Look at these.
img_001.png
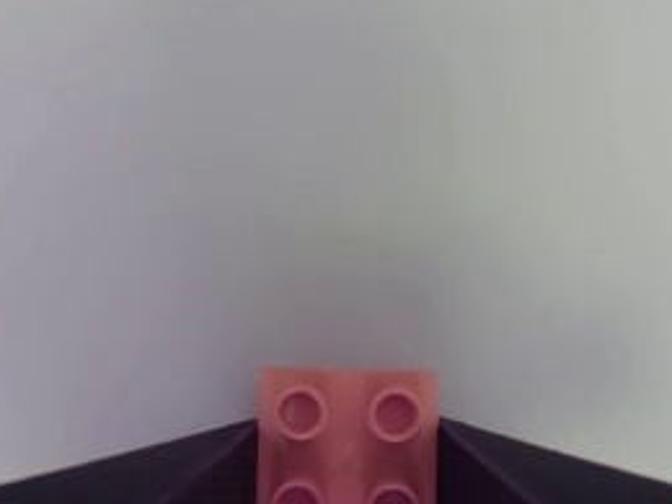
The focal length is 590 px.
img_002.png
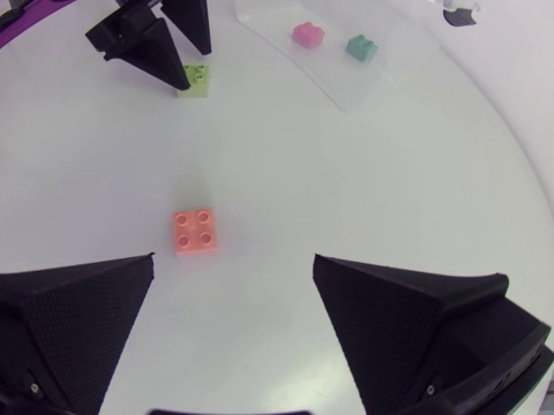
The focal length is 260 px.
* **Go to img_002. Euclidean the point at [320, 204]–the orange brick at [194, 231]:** 10.9 centimetres
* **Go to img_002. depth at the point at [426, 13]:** 38.1 centimetres
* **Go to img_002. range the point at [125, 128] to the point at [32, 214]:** 13.3 centimetres
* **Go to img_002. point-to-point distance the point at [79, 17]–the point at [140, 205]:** 43.8 centimetres
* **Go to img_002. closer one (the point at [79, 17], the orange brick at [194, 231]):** The orange brick at [194, 231]
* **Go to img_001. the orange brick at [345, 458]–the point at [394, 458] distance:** 0.8 centimetres
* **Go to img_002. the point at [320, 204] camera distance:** 22.8 centimetres
